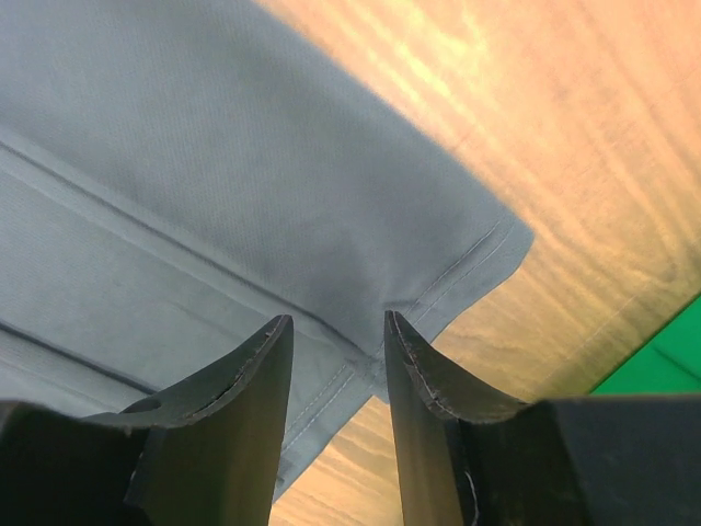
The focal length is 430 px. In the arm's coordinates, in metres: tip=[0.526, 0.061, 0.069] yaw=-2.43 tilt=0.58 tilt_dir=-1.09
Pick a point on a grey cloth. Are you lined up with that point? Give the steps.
Grey cloth: pixel (205, 183)
Spot straight below the gripper: (328, 286)
Offset right in the picture ≈ -0.044 m
Offset up in the picture ≈ 0.045 m
Picture right, in the arm's axes = (cos(yaw), sin(yaw)) = (cos(-2.43), sin(-2.43)) = (-0.757, -0.653)
Picture up, in the arm's axes = (-sin(yaw), cos(yaw)) = (0.653, -0.757)
Move = offset right × picture right + offset up × picture up = -0.044 × (-0.757, -0.653) + 0.045 × (0.653, -0.757) = (0.063, -0.005) m
New position = tip + move = (0.526, 0.061) + (0.063, -0.005) = (0.589, 0.056) m
Distance to move = √(0.063² + (-0.005)²) = 0.063 m
Lined up (within 0.02 m)? 0.063 ≥ 0.02, so no
